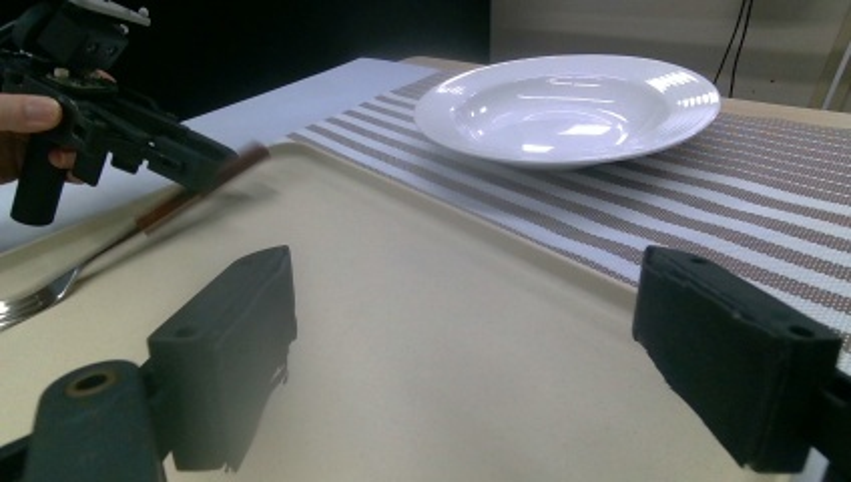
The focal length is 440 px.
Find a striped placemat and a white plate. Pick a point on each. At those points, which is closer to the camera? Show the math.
Striped placemat: pixel (737, 197), depth ≈ 25.2 cm
White plate: pixel (571, 111), depth ≈ 36.3 cm
Compare the depths: 25.2 < 36.3
Closer to the camera: striped placemat
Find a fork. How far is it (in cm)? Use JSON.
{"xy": [23, 306], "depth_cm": 25.1}
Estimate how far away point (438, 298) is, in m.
0.214
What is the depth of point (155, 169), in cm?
28.0
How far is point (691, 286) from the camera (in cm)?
7.7
